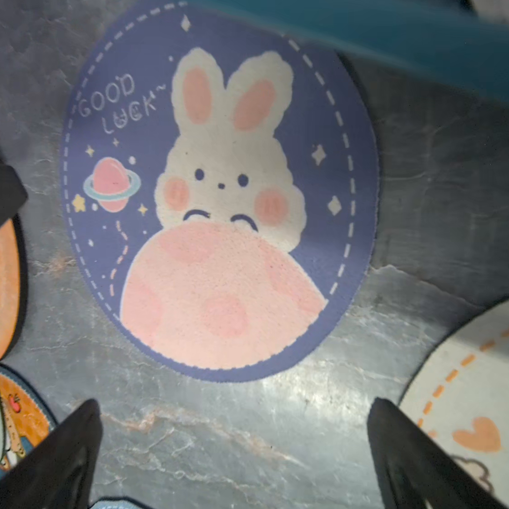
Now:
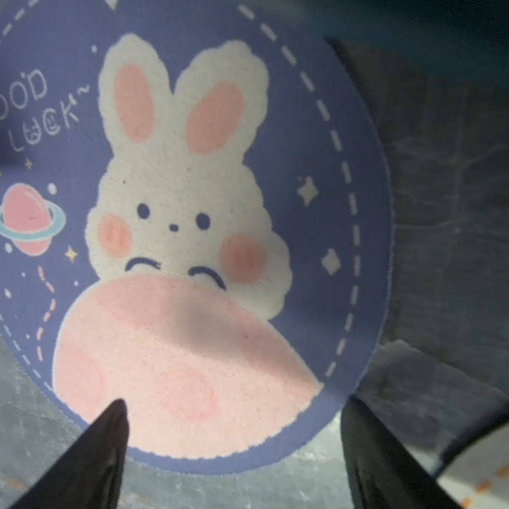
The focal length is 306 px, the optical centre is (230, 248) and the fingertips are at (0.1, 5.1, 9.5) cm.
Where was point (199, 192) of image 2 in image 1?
[241, 158]
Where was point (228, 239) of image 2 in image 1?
[260, 192]
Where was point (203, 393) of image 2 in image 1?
[237, 313]
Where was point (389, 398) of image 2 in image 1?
[382, 311]
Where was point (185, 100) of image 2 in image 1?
[234, 93]
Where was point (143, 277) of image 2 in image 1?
[196, 225]
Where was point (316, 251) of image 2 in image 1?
[324, 198]
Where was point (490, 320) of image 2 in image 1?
[454, 245]
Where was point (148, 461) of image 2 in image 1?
[191, 374]
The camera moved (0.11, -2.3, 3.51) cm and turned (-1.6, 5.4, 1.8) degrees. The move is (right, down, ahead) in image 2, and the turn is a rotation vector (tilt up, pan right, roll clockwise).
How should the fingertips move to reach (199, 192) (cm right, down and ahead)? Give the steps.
In image 1: (241, 158)
Lens distortion: small, but non-square pixels can throw off triangulation
Depth ≈ 9.5 cm
Right of the camera = (x − centre x) × depth / focal length = (199 − 230) × 9.5 / 306 = -1.0 cm
Down from the camera = (y − centre y) × depth / focal length = (192 − 248) × 9.5 / 306 = -1.7 cm
From the fingertips = (right, down, depth) − fingertips = (-1.0, -1.7, 9.5) − (0.1, 5.1, 9.5) = (-1.1, -6.8, 0.0) cm
Between the fingers? no
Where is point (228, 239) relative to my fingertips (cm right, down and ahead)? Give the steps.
In image 1: (260, 192)
Lens distortion: small, but non-square pixels can throw off triangulation
Depth ≈ 9.4 cm
Right of the camera = (x − centre x) × depth / focal length = (228 − 230) × 9.4 / 306 = -0.1 cm
Down from the camera = (y − centre y) × depth / focal length = (239 − 248) × 9.4 / 306 = -0.3 cm
From the fingertips = (right, down, depth) − fingertips = (-0.1, -0.3, 9.4) − (0.1, 5.1, 9.5) = (-0.2, -5.4, -0.1) cm
Between the fingers? no
